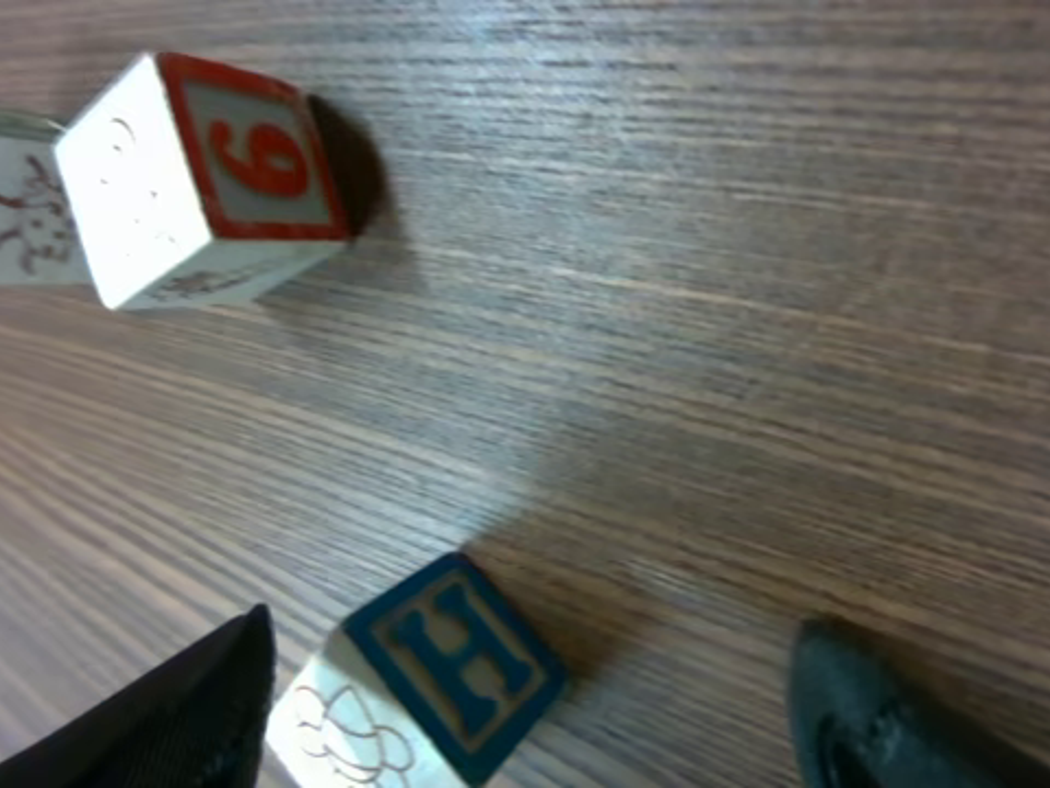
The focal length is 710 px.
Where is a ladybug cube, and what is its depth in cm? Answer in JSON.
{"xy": [191, 154], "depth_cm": 10.1}
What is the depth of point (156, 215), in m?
0.104
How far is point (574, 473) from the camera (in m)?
0.110
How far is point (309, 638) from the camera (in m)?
0.147
